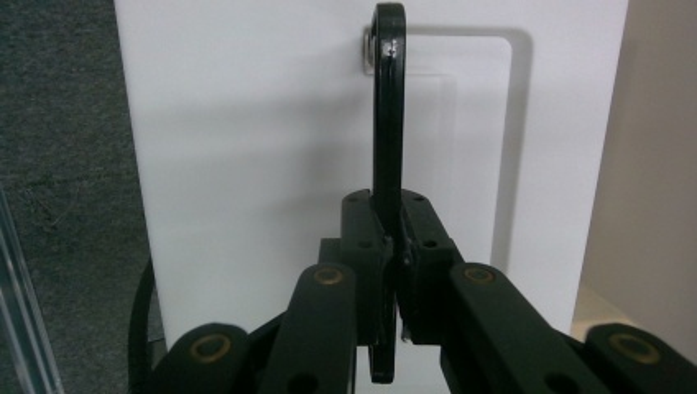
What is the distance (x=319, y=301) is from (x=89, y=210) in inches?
40.11

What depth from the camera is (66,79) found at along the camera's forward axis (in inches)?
31.15

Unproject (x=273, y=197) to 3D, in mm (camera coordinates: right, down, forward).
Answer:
(-40, 0, 189)

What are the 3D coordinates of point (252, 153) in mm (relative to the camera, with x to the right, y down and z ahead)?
(-49, -22, 182)

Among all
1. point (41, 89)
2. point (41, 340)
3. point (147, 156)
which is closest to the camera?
point (147, 156)

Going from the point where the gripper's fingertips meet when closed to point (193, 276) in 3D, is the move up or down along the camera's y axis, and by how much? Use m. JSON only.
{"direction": "down", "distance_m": 0.036}

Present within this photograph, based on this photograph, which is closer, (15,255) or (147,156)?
(147,156)

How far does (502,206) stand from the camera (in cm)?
20.4

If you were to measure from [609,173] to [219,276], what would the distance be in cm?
22.4

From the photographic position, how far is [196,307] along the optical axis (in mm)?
199

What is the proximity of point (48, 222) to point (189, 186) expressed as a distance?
94.4cm

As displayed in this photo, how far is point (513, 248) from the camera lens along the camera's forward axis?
211 millimetres

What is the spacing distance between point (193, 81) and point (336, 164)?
8.0 cm

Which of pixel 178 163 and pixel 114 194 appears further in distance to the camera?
pixel 114 194

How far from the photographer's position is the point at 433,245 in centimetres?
8.2

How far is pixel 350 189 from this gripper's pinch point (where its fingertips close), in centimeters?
8.0

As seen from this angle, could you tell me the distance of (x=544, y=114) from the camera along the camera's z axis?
19.4 centimetres

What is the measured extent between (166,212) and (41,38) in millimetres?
886

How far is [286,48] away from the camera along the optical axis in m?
0.171

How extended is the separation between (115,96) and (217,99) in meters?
0.816

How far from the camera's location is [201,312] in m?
0.200

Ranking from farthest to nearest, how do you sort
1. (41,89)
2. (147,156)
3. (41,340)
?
(41,340) → (41,89) → (147,156)

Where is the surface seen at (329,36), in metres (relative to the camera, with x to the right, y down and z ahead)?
(-0.009, -0.078, 0.172)

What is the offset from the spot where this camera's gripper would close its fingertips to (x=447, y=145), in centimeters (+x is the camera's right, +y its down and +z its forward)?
(4.4, -3.5, 7.8)

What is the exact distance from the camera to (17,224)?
0.856 metres

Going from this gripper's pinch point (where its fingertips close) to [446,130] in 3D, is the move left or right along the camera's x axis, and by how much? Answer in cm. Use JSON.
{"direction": "right", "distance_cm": 4.2}
